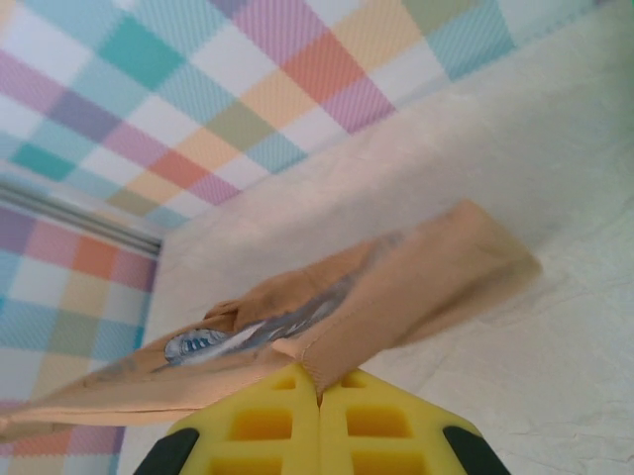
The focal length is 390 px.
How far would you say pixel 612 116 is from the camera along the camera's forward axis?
392 millimetres

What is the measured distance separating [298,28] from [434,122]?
0.219 meters

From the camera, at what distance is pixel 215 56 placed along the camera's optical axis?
52.2 cm

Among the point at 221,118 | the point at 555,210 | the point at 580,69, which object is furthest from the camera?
the point at 221,118

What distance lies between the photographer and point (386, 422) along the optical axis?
0.071 meters

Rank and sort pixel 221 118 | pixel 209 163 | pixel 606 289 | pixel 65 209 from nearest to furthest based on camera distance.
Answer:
pixel 606 289, pixel 221 118, pixel 209 163, pixel 65 209

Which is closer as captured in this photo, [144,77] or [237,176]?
[144,77]

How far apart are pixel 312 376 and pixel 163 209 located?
84.5 centimetres

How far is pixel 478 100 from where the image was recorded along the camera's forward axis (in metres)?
0.503

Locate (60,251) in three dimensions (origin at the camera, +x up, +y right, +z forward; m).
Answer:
(-0.028, -0.537, 0.824)

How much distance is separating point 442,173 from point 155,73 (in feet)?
1.377

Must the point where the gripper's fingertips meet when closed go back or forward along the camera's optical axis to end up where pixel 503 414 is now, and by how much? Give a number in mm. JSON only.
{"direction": "forward", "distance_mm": 266}

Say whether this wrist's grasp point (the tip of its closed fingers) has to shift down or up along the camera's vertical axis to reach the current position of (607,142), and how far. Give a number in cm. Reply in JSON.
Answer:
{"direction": "up", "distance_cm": 13.2}

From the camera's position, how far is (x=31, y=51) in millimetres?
514

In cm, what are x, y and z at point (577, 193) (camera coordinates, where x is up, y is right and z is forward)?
(4.6, 26.6, 38.7)

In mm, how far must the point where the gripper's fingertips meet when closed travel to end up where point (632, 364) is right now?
347

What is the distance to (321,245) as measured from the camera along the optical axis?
1.938 ft

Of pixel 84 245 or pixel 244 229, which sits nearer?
pixel 244 229

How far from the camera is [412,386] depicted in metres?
0.423

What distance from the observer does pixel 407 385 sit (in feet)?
1.400

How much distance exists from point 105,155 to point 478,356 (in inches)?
26.72

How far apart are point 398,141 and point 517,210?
209mm

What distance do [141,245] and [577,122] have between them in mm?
897

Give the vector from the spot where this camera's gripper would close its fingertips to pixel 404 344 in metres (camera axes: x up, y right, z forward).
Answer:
(-0.087, 0.104, 0.352)

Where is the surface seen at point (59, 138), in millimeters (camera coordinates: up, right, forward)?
(172, -430, 657)

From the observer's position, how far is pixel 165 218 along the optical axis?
2.917 ft

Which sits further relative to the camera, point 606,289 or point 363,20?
point 363,20
